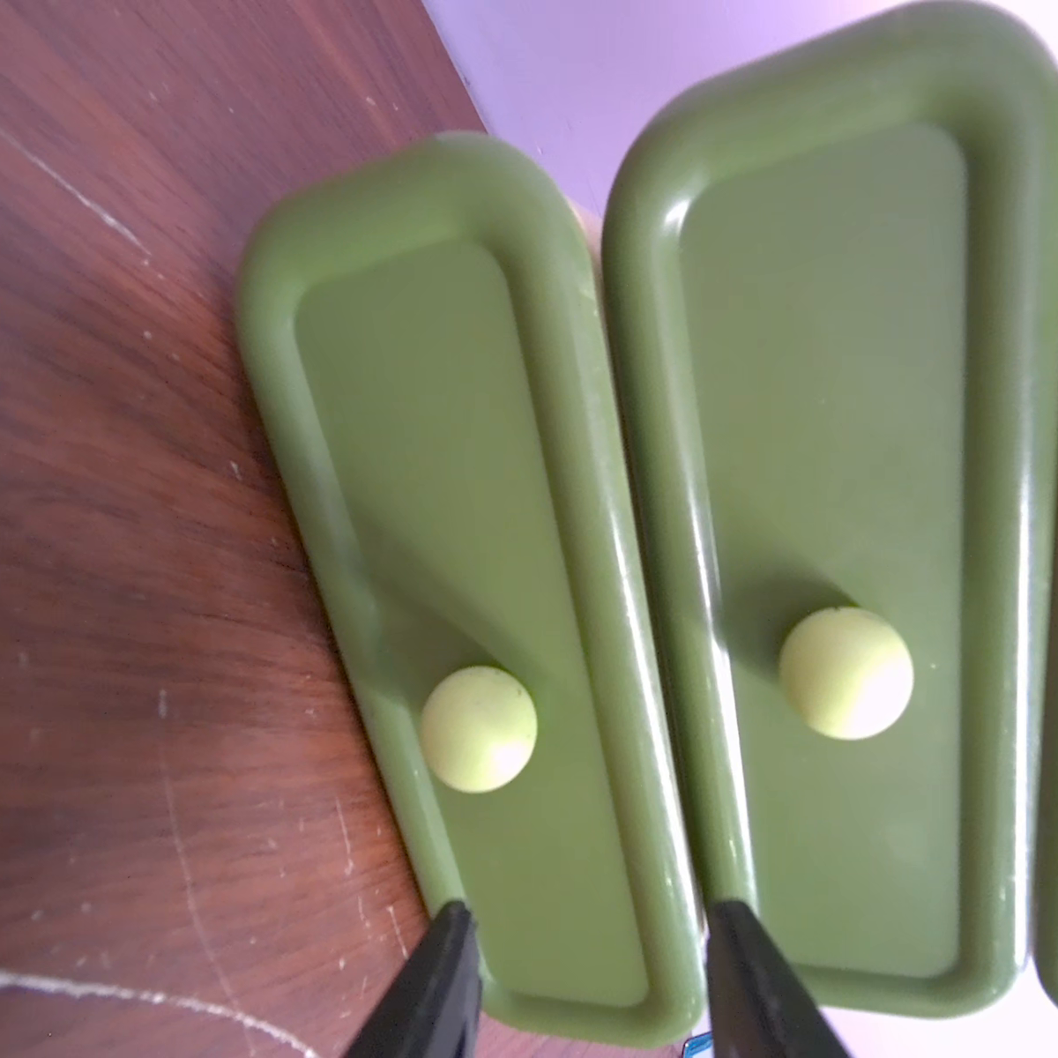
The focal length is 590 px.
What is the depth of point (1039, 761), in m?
0.128
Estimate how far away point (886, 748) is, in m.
0.126
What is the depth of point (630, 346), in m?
0.110
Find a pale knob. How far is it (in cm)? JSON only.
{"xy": [844, 666], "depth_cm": 11.0}
